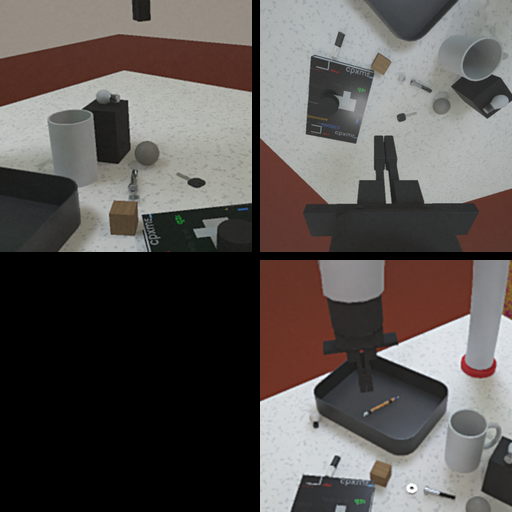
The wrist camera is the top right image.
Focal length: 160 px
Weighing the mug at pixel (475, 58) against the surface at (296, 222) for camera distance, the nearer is the mug at pixel (475, 58).
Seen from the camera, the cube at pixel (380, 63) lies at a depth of 0.346 metres.
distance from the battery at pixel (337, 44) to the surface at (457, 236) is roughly 2.767 metres
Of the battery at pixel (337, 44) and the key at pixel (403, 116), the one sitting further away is the key.
